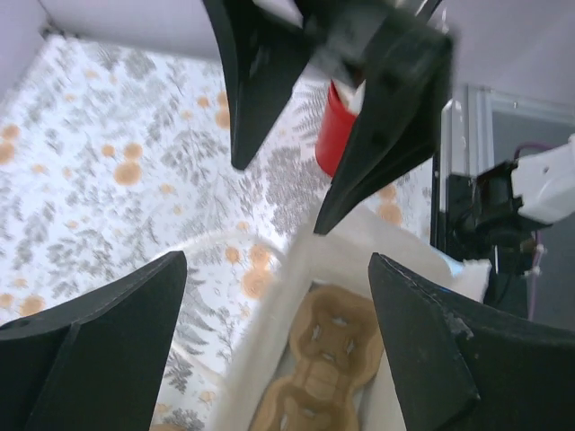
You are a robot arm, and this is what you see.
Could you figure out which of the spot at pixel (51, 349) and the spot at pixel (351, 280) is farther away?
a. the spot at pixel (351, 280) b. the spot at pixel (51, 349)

a. the spot at pixel (351, 280)

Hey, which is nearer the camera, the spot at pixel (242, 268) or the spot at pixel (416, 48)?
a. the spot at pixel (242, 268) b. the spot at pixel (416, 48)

b. the spot at pixel (416, 48)

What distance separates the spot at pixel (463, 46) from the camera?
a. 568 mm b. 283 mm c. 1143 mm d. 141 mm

a. 568 mm

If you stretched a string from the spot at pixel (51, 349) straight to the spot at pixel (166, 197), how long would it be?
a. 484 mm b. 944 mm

a. 484 mm

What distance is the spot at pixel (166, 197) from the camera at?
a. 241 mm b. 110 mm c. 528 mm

c. 528 mm

